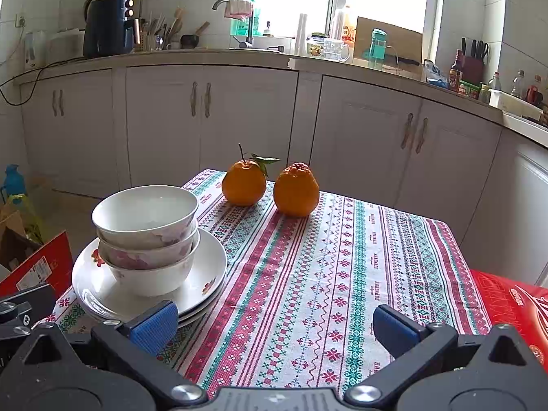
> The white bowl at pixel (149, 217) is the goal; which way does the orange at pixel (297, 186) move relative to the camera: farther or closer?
closer
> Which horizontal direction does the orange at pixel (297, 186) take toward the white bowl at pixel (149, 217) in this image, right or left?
left
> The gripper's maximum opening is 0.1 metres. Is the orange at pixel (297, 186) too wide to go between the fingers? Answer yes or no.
No.
